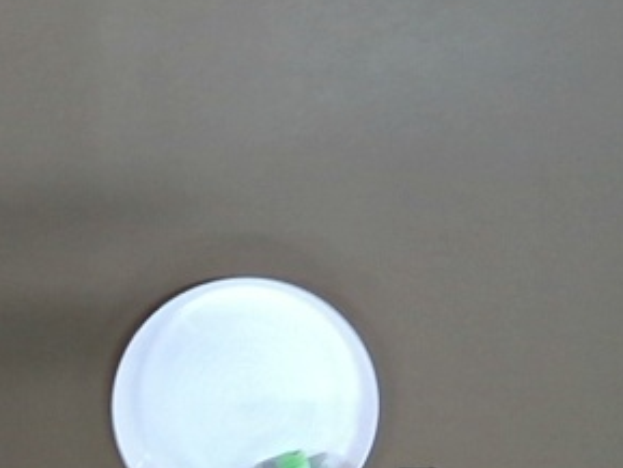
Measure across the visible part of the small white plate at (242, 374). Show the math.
Real size ≈ 18.5 cm
Opposite edges: (113, 406), (378, 406)
Size in the image = 378 - 113 = 265 px
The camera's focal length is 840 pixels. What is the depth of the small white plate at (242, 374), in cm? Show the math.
Distance = focal length × real size / size in the image = 840 × 18.5 / 265 = 58.6 cm
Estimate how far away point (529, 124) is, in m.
0.58
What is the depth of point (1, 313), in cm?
59.0
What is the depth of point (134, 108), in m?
0.58
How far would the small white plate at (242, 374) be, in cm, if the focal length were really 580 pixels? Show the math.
Distance = focal length × real size / size in the image = 580 × 18.5 / 265 = 40.5 cm
